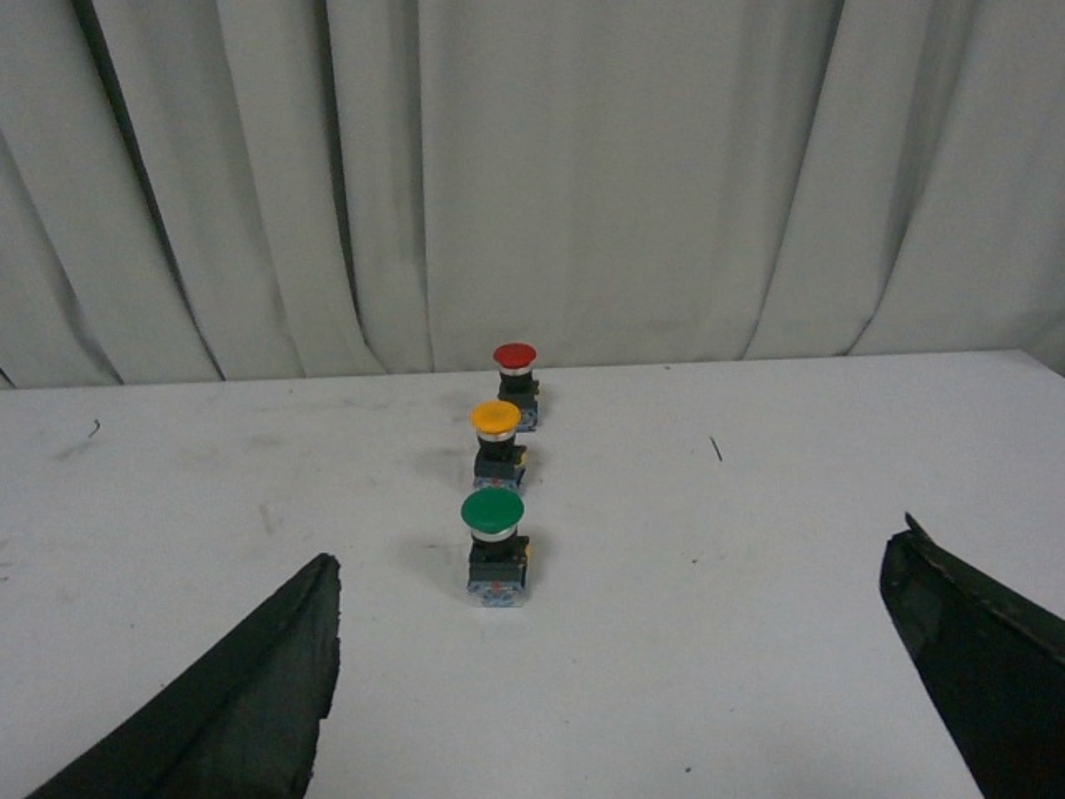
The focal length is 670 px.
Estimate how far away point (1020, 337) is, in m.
0.714
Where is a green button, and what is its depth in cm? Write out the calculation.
Position in the image: (490, 508)
Opposite edges: (461, 510), (523, 510)
Size in the image = 523 − 461 = 62 px
Real size ≈ 3.7 cm
Distance from the camera = focal length × real size ÷ size in the image = 670 × 3.7 ÷ 62 = 40.0 cm
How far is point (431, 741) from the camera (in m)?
0.356
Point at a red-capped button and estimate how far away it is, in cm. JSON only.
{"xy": [511, 357], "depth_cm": 58.2}
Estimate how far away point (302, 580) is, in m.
0.090
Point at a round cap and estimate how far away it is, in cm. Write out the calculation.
Position in the image: (496, 416)
Opposite edges: (470, 417), (520, 417)
Size in the image = 520 − 470 = 50 px
Real size ≈ 3.8 cm
Distance from the camera = focal length × real size ÷ size in the image = 670 × 3.8 ÷ 50 = 50.9 cm
